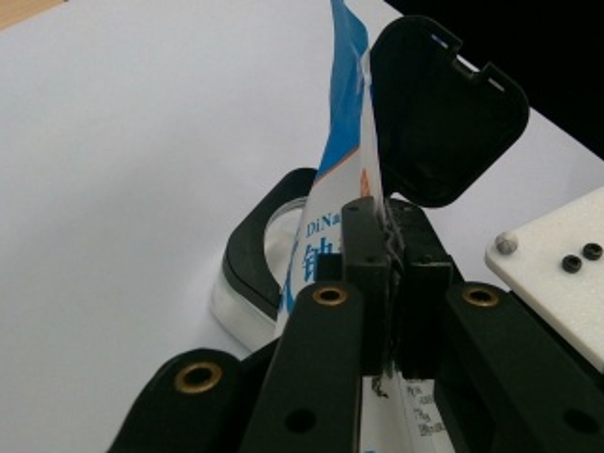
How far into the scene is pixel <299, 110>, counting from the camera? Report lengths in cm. It's about 34.0 cm away.
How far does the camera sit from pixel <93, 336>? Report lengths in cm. Approximately 22.1 cm.
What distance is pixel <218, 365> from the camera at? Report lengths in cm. Roughly 6.2 cm.
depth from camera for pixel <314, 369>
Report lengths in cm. Roughly 5.7 cm.
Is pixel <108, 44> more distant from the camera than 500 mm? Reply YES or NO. NO
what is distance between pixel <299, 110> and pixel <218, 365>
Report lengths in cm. Roughly 30.3 cm in a straight line.
